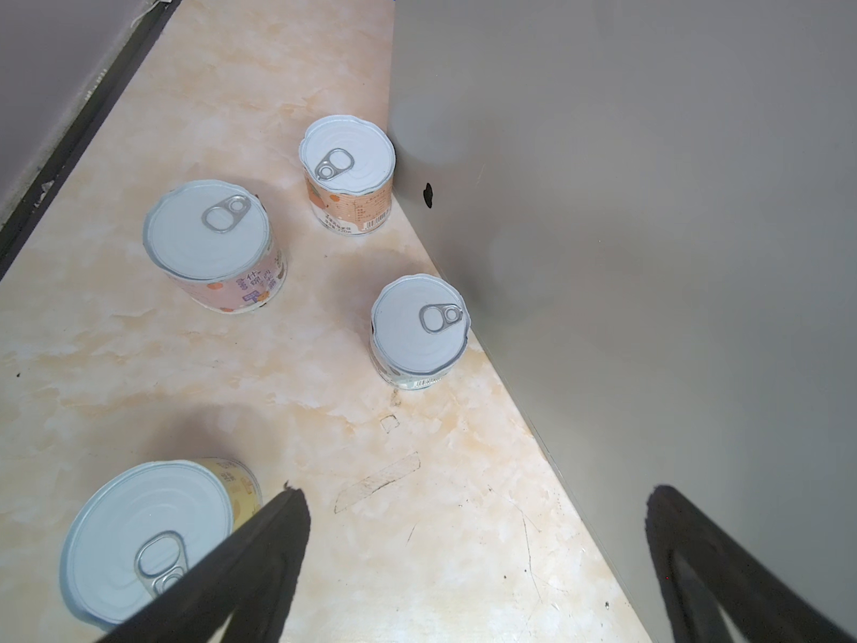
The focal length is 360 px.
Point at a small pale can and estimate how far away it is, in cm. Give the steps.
Position in the image: (348, 157)
Opposite edges: (305, 175), (392, 175)
Size in the image = 392 − 305 = 87 px
Real size ≈ 6.8 cm
Depth = focal length × real size ÷ size in the image = 360 × 6.8 ÷ 87 = 28.1 cm
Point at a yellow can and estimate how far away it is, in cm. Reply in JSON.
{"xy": [230, 472], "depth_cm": 22.6}
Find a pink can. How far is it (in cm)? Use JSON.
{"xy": [209, 242], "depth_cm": 24.5}
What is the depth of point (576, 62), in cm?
13.9
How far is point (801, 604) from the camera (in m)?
0.059
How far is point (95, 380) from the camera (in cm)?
25.1
